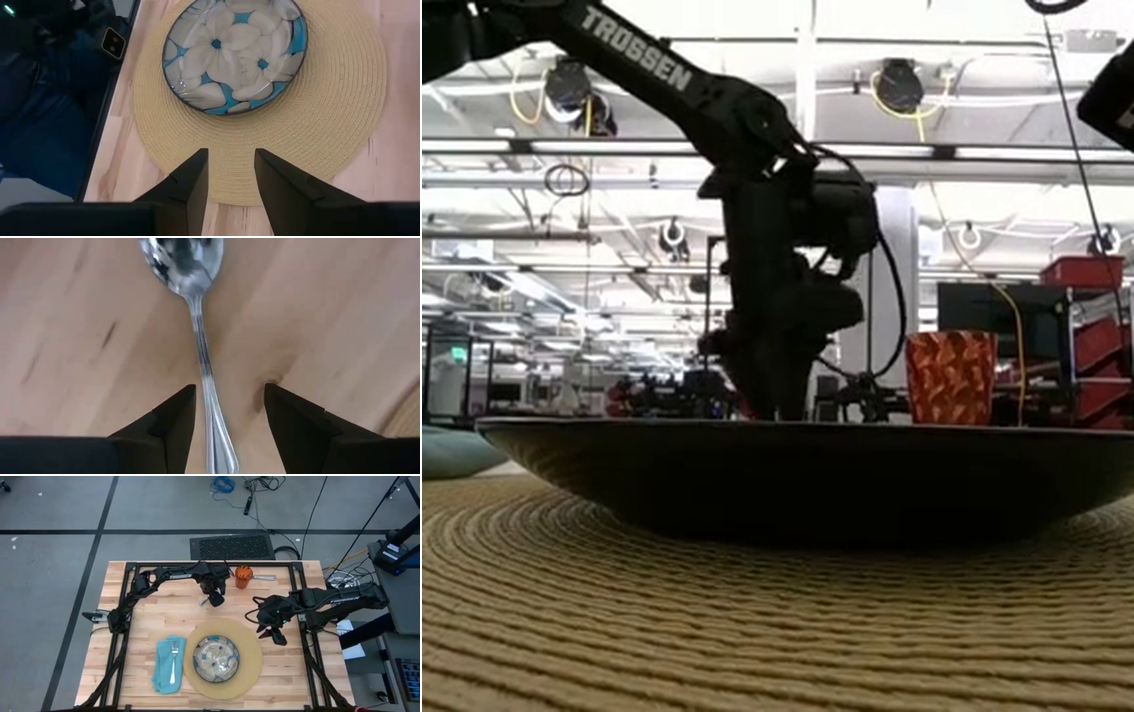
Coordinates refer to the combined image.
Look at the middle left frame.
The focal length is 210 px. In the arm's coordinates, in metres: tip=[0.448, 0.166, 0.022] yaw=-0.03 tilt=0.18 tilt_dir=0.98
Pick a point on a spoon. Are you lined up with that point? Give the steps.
Spoon: at (197, 324)
Spot straight below the gripper: (226, 385)
Gap right in the image ≈ -0.016 m
Gap up in the image ≈ 0.037 m
Image right, in the arm's axes = (cos(yaw), sin(yaw)) = (cos(-0.03), sin(-0.03)) = (1.000, -0.030)
Image up, in the arm's axes = (-sin(yaw), cos(yaw)) = (0.030, 1.000)
Move = gap right × image right + gap up × image up = -0.016 × (1.000, -0.030) + 0.037 × (0.030, 1.000) = (-0.015, 0.037) m
New position = tip + move = (0.448, 0.166) + (-0.015, 0.037) = (0.433, 0.203) m
Distance to move = √((-0.015)² + 0.037²) = 0.040 m
Lined up (within 0.02 m)? 0.040 ≥ 0.02, so no
